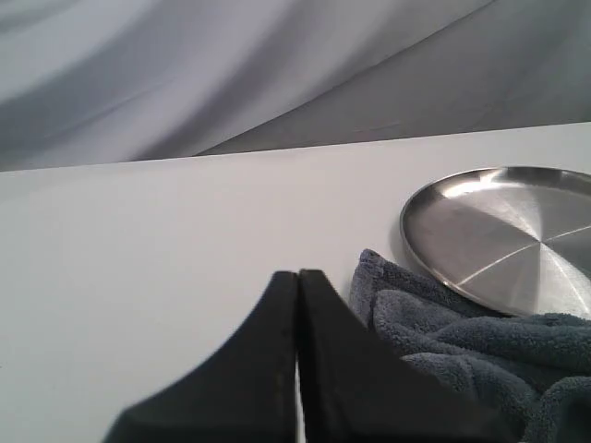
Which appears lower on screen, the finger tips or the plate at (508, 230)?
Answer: The finger tips are lower in the frame.
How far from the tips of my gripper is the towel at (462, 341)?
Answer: approx 22.6cm
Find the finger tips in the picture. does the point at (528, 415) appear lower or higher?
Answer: The point at (528, 415) is lower in the picture.
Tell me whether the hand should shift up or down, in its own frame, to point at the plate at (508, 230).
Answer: In gripper coordinates, the vertical direction toward the plate at (508, 230) is down.
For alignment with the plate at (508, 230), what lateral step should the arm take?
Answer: Roughly 20.8cm to the right.
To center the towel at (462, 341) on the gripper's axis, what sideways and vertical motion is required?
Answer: It's 11.1cm to the right and 12.4cm down in the gripper's frame.
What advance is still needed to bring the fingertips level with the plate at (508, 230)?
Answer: Close to 30.9cm.
